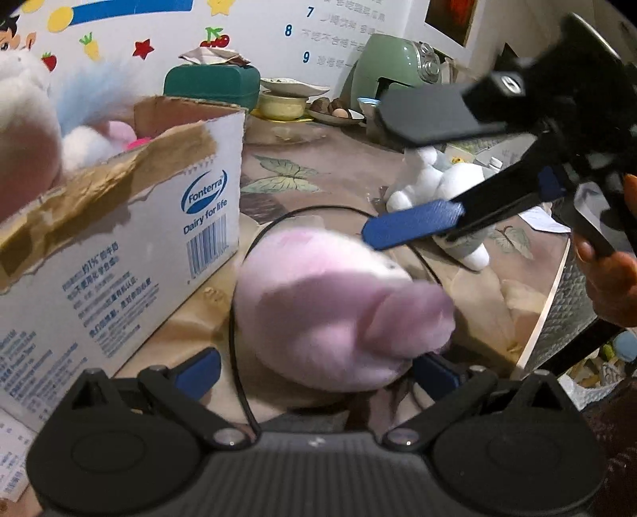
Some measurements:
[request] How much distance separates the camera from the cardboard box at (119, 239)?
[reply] 128 millimetres
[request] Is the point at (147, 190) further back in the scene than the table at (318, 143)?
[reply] nope
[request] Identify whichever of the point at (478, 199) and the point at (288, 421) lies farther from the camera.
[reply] the point at (288, 421)
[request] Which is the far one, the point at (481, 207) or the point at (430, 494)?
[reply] the point at (481, 207)
